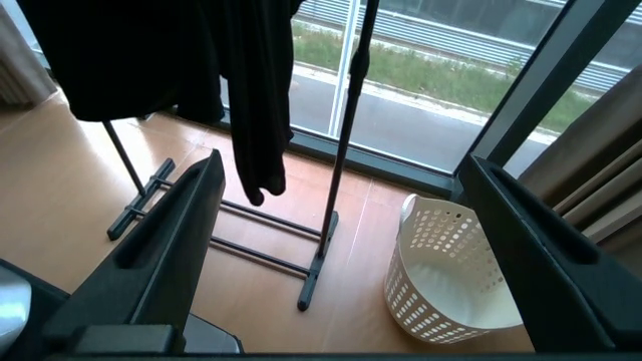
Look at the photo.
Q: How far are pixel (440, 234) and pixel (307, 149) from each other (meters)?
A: 0.702 meters
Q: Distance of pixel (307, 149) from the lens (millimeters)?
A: 1521 millimeters
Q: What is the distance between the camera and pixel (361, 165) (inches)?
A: 58.7 inches
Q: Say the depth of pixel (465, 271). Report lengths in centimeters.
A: 111.0 centimeters
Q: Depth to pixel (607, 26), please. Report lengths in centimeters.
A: 70.8 centimeters
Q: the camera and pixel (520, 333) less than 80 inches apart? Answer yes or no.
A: yes
